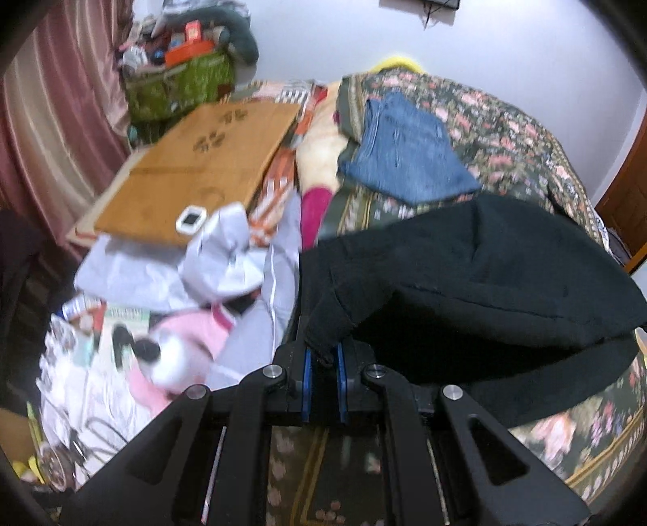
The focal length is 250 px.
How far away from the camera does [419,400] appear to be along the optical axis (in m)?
0.07

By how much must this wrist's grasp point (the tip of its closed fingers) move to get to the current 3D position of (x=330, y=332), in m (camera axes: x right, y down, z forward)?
(0.003, -0.006, -0.034)

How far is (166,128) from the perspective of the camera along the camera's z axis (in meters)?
1.13

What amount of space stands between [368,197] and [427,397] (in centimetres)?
31.5

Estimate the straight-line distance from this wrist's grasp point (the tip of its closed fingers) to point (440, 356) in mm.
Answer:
80

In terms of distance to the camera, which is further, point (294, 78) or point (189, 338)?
point (294, 78)

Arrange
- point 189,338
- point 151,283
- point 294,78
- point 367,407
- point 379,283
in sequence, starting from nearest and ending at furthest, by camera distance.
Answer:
point 367,407, point 379,283, point 189,338, point 151,283, point 294,78

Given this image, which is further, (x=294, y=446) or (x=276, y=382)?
(x=294, y=446)

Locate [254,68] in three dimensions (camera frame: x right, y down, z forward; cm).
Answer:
(-44.3, -121.0, 117.6)

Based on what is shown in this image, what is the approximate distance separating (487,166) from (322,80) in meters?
1.29

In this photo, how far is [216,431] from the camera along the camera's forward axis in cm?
6.1

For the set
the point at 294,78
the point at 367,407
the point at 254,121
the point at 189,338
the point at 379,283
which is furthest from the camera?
the point at 294,78

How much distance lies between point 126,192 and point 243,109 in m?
0.38

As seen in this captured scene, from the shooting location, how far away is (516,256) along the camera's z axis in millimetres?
167

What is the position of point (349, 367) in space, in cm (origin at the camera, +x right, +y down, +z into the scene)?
(0.9, 3.7, 8.2)

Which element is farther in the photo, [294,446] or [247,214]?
[247,214]

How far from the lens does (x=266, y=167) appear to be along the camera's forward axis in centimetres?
42.4

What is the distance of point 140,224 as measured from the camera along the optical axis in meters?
0.33

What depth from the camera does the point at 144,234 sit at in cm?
32.1

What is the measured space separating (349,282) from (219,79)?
59.56 inches

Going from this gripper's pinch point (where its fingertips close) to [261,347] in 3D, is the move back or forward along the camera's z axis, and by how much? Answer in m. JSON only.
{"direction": "forward", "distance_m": 0.097}

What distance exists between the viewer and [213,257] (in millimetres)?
295

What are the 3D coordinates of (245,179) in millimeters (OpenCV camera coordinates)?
(-135, -138, 393)

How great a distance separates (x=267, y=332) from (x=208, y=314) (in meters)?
0.13

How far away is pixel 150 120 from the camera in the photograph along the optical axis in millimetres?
1032

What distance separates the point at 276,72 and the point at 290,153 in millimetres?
1178

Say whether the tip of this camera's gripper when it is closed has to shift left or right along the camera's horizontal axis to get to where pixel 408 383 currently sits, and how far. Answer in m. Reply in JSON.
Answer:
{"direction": "right", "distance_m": 0.027}
